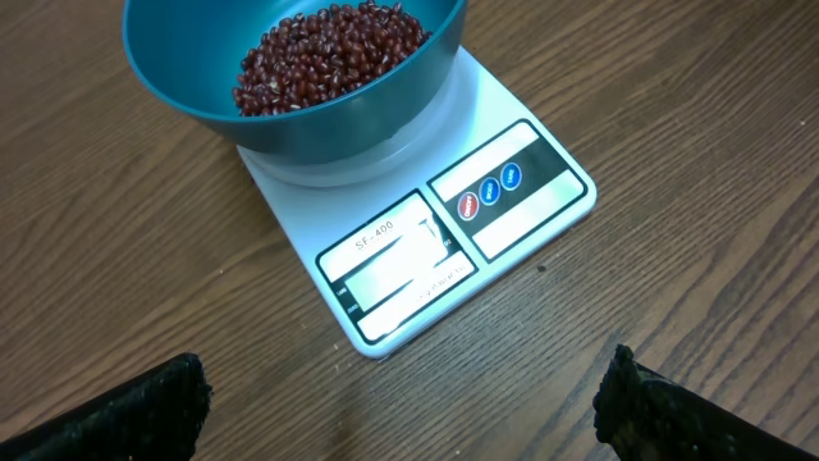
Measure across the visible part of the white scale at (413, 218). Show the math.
Real span ≈ 15.2 cm
Opposite edges: (301, 258), (534, 116)
Span in pixels = sqrt((534 - 301)^2 + (258 - 116)^2) = 273 px
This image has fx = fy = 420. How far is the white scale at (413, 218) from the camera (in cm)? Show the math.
Distance = focal length * real span / span in pixels = 420 * 15.2 / 273 = 23.4 cm
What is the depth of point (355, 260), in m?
0.220
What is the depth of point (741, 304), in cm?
20.3
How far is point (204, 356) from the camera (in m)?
0.233
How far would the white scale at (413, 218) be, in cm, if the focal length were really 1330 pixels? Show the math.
Distance = focal length * real span / span in pixels = 1330 * 15.2 / 273 = 74.1 cm
